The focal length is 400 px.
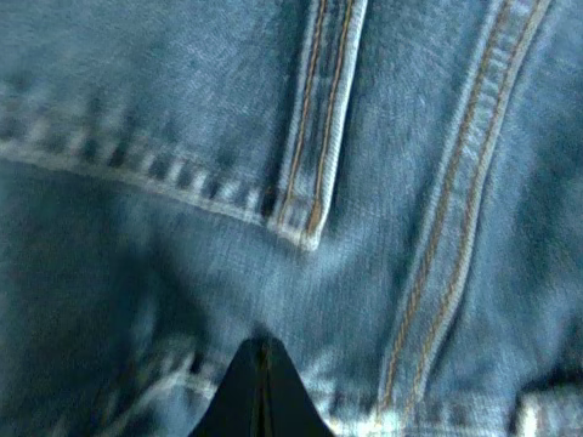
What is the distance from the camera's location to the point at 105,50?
0.764 feet

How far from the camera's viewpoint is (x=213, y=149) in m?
0.25

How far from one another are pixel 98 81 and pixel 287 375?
23.3 cm

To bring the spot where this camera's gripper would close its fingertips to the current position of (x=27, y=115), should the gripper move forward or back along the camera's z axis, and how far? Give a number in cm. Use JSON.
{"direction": "forward", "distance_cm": 13.9}

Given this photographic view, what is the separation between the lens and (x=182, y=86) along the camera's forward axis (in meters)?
0.24

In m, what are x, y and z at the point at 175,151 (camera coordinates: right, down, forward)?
(-0.074, -0.043, 0.248)

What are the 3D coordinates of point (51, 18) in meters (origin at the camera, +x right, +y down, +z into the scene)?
(-0.143, -0.120, 0.225)

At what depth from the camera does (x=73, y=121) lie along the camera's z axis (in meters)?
0.24

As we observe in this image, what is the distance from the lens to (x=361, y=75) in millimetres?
237

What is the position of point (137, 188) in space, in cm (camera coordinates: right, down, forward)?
(-9.9, -1.9, 24.9)

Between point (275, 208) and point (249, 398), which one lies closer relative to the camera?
point (249, 398)

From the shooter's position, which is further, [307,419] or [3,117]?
[3,117]

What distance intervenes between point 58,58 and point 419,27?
218mm

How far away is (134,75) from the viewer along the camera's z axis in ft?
0.78

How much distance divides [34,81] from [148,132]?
0.07 m

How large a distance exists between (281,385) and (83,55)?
243 millimetres

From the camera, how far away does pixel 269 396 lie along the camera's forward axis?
0.221 ft

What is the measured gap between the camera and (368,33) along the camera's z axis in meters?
0.23

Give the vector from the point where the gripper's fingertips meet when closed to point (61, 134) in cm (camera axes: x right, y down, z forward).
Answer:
(-13.7, -8.7, 14.3)

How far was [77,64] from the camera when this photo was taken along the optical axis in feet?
0.77

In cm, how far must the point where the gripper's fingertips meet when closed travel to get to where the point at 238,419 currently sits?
3.6

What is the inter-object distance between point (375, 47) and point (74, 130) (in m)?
0.19

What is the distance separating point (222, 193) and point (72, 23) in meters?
0.14
